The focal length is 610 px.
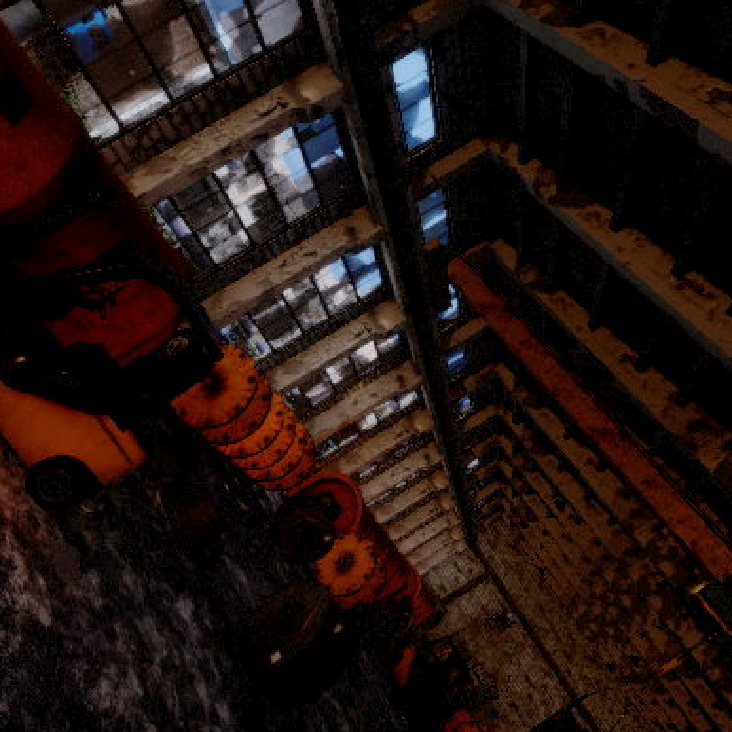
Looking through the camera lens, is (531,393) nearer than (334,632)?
No

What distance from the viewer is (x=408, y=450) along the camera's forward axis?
3089 centimetres

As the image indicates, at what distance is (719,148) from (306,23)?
7531 mm

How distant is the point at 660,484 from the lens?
48.4 feet

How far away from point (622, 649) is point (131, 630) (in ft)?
127

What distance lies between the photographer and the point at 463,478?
3571cm

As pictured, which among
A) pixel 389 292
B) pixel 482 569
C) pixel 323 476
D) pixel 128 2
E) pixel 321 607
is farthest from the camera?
pixel 482 569

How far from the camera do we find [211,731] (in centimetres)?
708

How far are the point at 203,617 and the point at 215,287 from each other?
8.82 metres

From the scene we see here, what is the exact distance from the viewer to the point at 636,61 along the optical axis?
10.2 m

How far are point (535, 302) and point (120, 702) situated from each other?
17971 millimetres

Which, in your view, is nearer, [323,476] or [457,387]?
[323,476]

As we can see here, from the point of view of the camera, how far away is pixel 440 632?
160 ft

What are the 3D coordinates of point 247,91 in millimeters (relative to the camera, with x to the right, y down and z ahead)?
(-2384, -5499, 11615)

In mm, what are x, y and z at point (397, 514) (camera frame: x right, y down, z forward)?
(1642, 8233, 35110)

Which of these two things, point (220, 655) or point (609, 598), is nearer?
point (220, 655)

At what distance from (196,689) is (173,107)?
967cm

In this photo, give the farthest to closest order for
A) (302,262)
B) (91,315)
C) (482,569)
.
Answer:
(482,569)
(302,262)
(91,315)

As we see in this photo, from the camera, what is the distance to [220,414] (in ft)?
39.9

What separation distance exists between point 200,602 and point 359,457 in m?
18.5

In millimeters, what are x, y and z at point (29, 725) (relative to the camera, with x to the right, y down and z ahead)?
(-2423, 2553, 4399)

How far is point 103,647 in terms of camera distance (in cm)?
576

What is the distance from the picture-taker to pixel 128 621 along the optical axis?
21.4 ft
